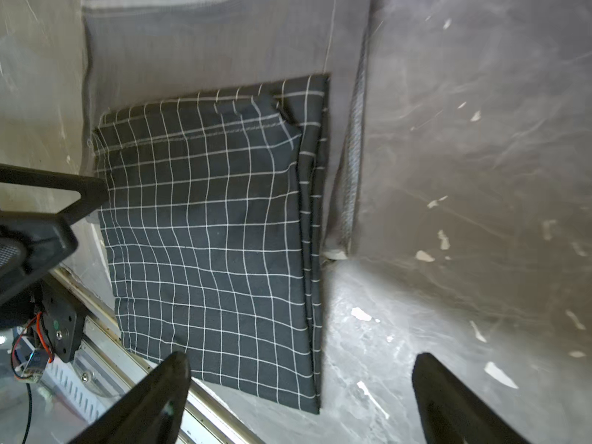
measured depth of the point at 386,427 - 16.5 cm.
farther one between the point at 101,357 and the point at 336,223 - The point at 101,357.
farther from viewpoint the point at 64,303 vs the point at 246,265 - The point at 64,303.
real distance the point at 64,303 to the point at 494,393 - 40.0 cm.
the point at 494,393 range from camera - 14.2 cm.
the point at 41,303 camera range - 29.7 cm.
